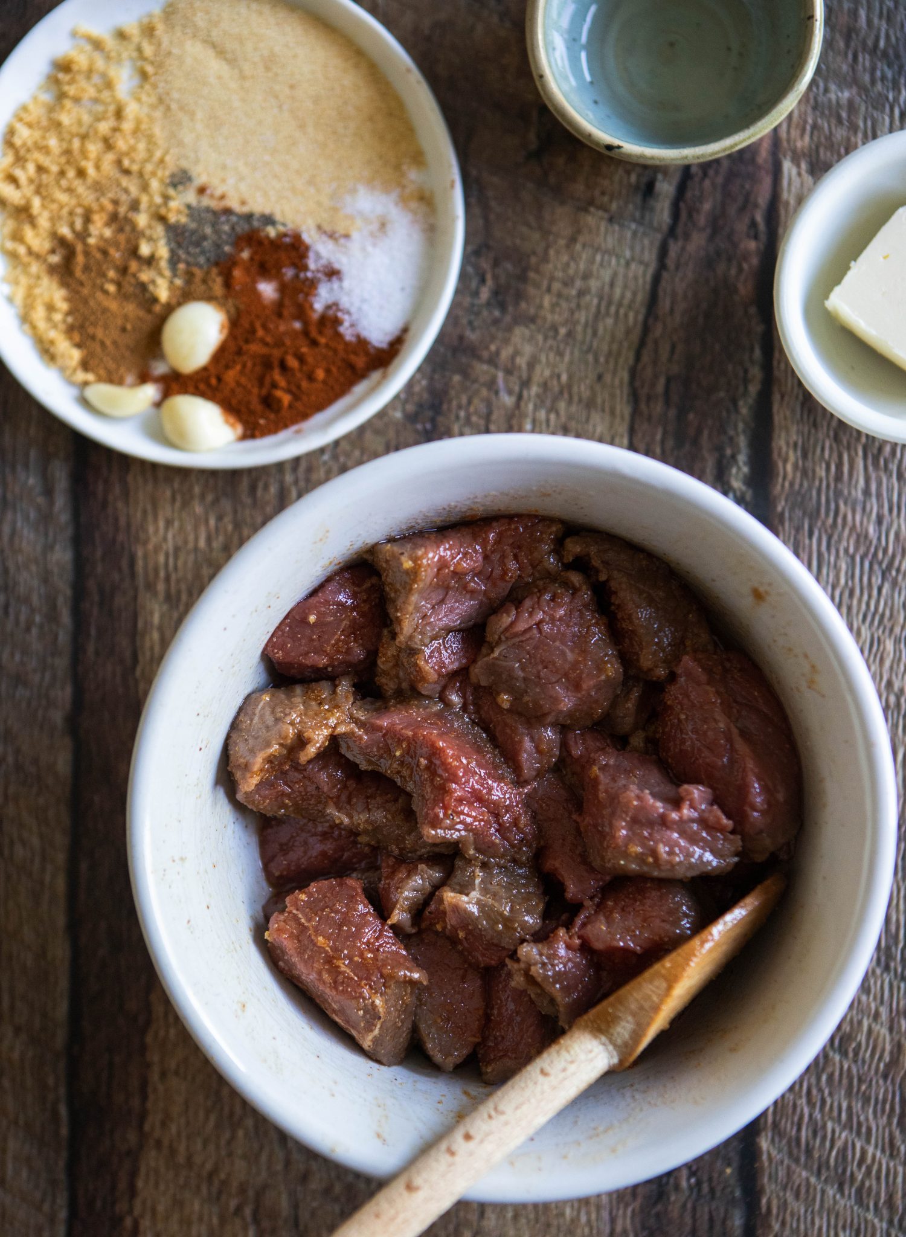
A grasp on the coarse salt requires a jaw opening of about 35 mm.
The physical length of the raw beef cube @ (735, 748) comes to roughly 52 mm.
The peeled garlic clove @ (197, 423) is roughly 16 mm across.
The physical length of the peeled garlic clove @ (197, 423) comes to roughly 24 mm.
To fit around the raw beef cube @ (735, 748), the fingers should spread 31 mm.
